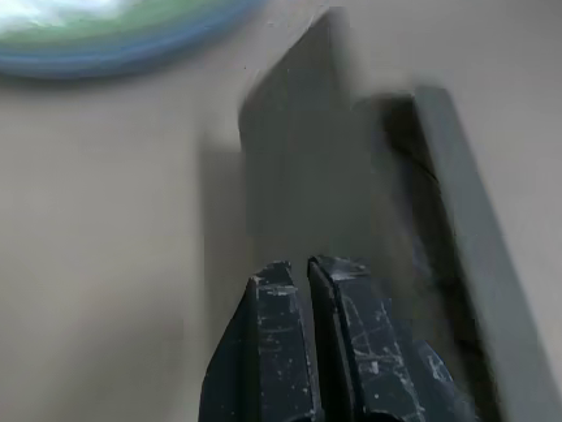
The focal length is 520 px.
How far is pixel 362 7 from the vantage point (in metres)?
0.226

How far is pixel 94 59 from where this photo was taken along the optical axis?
0.628 feet

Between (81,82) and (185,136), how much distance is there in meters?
0.050

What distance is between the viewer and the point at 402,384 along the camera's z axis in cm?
6.5

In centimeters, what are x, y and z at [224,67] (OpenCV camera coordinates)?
(-2.3, -5.8, 20.5)

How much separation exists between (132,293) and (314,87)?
8.3 cm

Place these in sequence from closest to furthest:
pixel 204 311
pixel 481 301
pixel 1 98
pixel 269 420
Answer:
pixel 269 420 < pixel 481 301 < pixel 204 311 < pixel 1 98

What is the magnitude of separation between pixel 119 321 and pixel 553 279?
14.3 centimetres

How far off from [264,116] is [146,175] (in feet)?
0.156

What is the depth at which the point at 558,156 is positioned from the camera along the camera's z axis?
20.0cm

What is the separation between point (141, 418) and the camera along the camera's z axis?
5.54 inches

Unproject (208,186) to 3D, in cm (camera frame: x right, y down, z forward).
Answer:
(-2.5, -0.8, 17.7)

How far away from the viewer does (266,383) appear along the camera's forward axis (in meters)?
0.064

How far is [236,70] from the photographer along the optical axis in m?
0.205

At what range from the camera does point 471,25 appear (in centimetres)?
22.8

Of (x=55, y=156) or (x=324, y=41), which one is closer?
(x=324, y=41)

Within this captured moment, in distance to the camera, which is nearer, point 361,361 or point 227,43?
point 361,361
